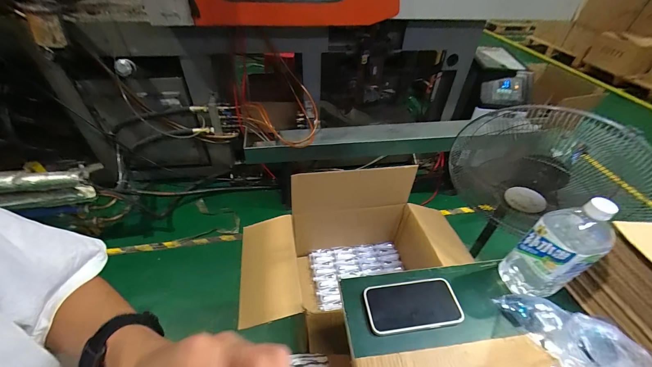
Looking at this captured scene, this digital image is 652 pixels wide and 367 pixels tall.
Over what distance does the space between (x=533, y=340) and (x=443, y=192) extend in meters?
1.35

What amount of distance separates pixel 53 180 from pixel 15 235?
1183 millimetres

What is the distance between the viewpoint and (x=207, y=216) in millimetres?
1560

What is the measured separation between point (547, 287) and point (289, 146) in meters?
1.10

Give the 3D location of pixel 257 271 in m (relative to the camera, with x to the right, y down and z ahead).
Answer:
(-0.188, 0.242, 0.758)

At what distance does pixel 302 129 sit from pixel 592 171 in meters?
1.13

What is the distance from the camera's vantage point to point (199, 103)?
139.1 cm

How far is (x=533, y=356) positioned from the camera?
1.457 ft

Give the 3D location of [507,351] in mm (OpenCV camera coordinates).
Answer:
(295, 273, 449)

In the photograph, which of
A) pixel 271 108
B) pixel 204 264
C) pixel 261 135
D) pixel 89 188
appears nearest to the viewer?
pixel 89 188

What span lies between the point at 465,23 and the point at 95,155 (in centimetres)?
197.4

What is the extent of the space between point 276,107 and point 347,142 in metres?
0.59

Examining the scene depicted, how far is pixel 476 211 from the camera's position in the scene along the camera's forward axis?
5.321 ft

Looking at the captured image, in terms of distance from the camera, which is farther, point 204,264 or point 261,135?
point 261,135

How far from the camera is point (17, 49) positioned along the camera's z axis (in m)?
1.13

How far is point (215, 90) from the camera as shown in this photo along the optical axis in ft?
4.49

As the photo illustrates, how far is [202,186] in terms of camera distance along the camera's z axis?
1687 millimetres

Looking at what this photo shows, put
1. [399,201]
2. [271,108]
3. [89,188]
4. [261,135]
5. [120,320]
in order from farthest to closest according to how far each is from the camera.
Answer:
[271,108] → [261,135] → [89,188] → [399,201] → [120,320]

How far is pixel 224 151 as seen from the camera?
1683 mm

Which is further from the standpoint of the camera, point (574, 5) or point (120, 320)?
point (574, 5)

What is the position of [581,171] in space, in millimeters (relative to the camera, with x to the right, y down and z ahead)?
(705, -33, 761)

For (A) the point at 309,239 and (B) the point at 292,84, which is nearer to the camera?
(A) the point at 309,239

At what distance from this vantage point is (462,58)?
1439 millimetres
